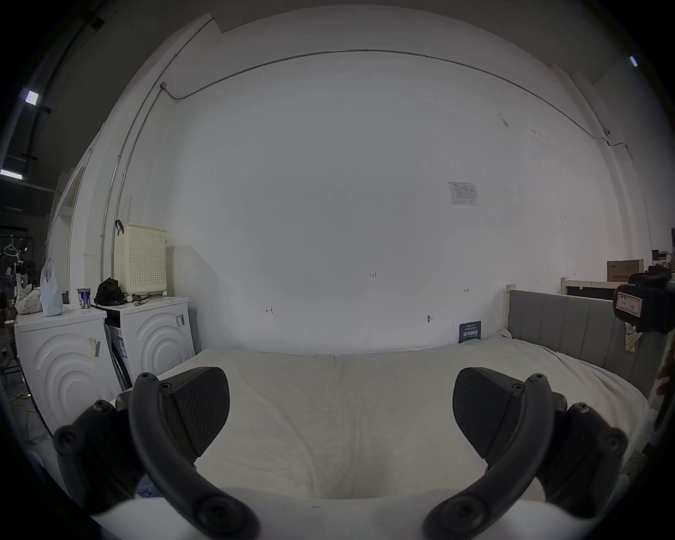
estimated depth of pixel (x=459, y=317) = 111.2 centimetres
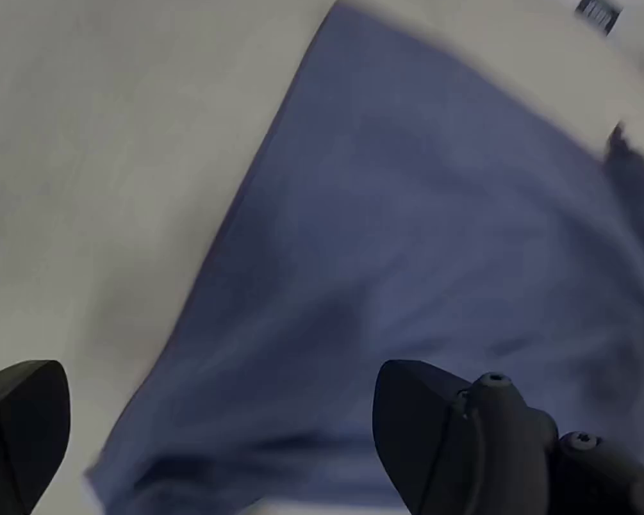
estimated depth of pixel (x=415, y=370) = 9.9 centimetres
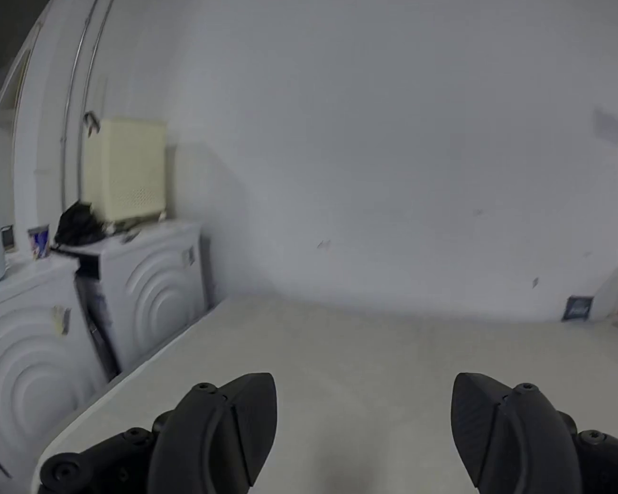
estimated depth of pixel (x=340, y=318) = 103.7 centimetres
